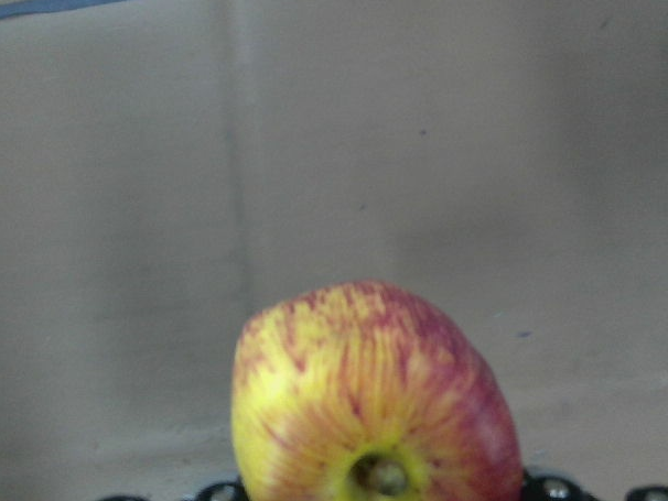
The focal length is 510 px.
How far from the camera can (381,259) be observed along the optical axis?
254 millimetres

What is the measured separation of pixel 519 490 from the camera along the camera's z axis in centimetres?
11.0

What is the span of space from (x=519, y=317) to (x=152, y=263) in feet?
0.61

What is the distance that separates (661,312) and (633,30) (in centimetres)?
14.1

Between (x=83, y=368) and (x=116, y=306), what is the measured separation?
0.116ft

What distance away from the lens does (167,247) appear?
0.26 meters

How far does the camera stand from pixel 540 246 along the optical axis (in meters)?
0.25

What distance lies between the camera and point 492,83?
0.837 ft

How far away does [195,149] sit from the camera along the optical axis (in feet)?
0.85

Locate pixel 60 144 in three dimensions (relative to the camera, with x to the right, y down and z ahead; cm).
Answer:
(-14.1, -5.5, 26.4)

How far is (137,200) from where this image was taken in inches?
10.25

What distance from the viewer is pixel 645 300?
0.812 ft

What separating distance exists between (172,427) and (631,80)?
287 mm

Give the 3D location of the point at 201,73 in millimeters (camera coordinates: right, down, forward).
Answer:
(-68, -91, 262)

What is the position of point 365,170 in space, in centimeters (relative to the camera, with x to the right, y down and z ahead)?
(1.6, -4.0, 25.6)

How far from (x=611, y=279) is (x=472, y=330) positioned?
0.239 feet

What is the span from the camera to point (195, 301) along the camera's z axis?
257mm

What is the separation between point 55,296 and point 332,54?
0.19 meters
